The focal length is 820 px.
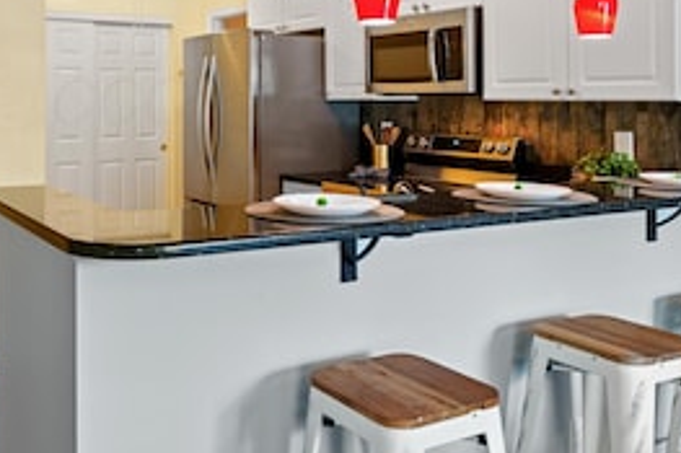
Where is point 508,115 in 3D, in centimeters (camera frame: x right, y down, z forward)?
(78, -54, 400)

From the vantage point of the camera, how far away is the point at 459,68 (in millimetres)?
3712

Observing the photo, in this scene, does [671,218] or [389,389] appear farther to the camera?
[671,218]

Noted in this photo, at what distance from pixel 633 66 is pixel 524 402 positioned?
1.40 metres

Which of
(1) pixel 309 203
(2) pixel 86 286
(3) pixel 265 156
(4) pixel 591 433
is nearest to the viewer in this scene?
(2) pixel 86 286

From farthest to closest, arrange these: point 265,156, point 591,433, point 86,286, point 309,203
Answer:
point 265,156 → point 591,433 → point 309,203 → point 86,286

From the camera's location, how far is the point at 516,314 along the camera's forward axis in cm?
231

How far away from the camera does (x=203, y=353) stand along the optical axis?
1786mm

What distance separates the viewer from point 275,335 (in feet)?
6.19

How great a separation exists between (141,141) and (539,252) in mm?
4413

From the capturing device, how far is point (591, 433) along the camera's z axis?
7.99 ft

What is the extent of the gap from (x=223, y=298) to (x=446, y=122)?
109 inches

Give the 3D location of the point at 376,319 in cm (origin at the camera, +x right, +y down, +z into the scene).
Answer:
(7, 21, 204)

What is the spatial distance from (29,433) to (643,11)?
242 centimetres

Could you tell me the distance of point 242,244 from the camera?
162cm

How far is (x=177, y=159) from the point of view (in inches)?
249

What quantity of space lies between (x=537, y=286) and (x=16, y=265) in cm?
137

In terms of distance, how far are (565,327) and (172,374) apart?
1.02 m

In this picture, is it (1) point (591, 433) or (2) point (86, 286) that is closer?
(2) point (86, 286)

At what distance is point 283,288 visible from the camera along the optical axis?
188 cm

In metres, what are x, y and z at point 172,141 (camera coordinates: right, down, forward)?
(-1.34, -0.67, 6.32)

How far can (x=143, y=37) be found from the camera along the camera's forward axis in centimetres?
605

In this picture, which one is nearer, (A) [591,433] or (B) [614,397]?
(B) [614,397]
